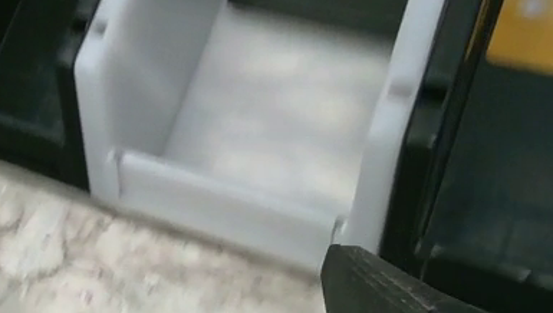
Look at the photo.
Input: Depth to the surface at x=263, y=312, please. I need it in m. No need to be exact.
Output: Roughly 0.26 m from the viewpoint.
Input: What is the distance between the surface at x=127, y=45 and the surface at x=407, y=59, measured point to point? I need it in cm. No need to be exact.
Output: It comes to 11 cm.
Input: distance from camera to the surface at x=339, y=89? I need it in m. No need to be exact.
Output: The camera is 0.29 m from the surface at x=339, y=89.
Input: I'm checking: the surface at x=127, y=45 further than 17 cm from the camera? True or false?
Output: true
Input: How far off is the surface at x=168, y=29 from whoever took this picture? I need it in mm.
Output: Estimated at 270 mm.
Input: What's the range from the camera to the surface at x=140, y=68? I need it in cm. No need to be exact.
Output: It's roughly 26 cm from the lens.
